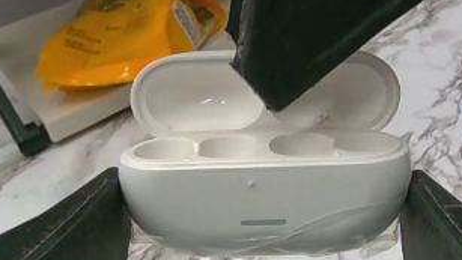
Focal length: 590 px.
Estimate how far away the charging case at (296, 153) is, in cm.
13.2
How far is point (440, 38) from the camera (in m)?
0.61
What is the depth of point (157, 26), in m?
0.50
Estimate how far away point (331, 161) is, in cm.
12.5
